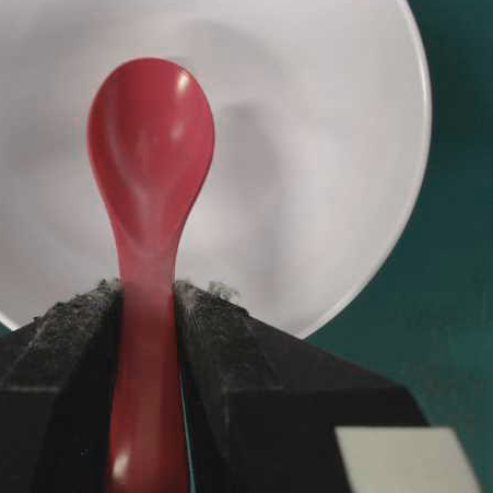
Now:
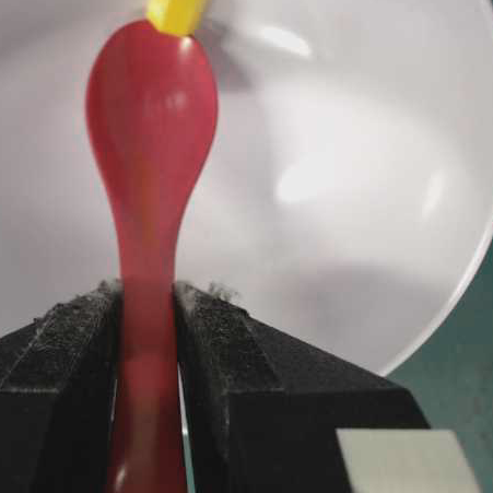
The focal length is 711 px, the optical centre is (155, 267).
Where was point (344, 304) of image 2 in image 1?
[291, 281]
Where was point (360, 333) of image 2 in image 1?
[305, 299]
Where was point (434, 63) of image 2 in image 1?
[362, 78]
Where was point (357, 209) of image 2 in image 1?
[303, 209]
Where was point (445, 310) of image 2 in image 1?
[378, 259]
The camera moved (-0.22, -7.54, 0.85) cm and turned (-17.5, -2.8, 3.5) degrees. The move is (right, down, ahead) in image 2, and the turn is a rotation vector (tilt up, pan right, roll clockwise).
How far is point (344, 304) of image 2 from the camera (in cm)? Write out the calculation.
In image 1: (291, 281)
Lens distortion: small
Without the rotation = (291, 281) rotated by (17.5, 2.8, -3.5) degrees = (328, 47)
Parallax in y = 47 - 304 = -257 px
Pixels from centre = 47 - 267 = -220 px
Depth = (focal length * move down - pixels from centre * move ahead) / parallax = (711 * (-7.54) - (-220) * 0.85) / (-257) = (-5360.94 - (-187)) / (-257) = -5173.94 / (-257) = 20.1 cm
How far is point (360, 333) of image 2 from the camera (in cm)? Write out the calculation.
In image 1: (305, 299)
Lens distortion: small
Without the rotation = (305, 299) rotated by (17.5, 2.8, -3.5) degrees = (343, 66)
Parallax in y = 66 - 333 = -267 px
Pixels from centre = 66 - 267 = -201 px
Depth = (focal length * move down - pixels from centre * move ahead) / parallax = (711 * (-7.54) - (-201) * 0.85) / (-267) = (-5360.94 - (-170.85)) / (-267) = -5190.09 / (-267) = 19.4 cm
